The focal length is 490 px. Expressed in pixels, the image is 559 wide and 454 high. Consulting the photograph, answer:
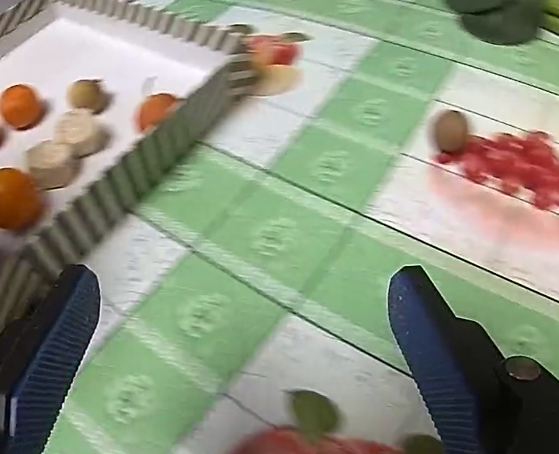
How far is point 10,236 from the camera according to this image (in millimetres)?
244

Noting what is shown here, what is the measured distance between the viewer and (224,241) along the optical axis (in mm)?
235

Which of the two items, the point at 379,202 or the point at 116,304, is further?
the point at 379,202

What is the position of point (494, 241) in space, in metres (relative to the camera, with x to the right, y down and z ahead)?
(0.102, 0.010, 0.216)

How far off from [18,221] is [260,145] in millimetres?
143

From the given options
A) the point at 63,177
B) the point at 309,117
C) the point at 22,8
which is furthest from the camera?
the point at 22,8

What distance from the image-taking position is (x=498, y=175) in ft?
0.780

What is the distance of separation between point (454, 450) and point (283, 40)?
314 millimetres

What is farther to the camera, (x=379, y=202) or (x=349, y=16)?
(x=349, y=16)

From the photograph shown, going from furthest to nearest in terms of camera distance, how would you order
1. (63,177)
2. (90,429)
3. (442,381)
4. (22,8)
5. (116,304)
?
(22,8), (63,177), (116,304), (90,429), (442,381)

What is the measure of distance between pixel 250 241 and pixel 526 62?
225 millimetres

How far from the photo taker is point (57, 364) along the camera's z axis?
0.089 m

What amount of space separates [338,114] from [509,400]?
8.98 inches

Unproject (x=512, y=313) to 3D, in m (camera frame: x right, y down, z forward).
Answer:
(0.102, 0.041, 0.194)

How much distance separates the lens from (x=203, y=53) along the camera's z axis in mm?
304

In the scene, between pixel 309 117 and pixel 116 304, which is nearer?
pixel 116 304

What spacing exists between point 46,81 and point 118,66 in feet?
0.198

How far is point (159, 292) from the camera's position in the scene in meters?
0.221

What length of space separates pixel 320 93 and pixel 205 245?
12.5 centimetres

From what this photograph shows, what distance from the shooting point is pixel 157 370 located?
0.197 metres

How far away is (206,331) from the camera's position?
8.12 inches

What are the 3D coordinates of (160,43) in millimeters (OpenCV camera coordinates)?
(-85, -130, 322)

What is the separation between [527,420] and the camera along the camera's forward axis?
0.222ft
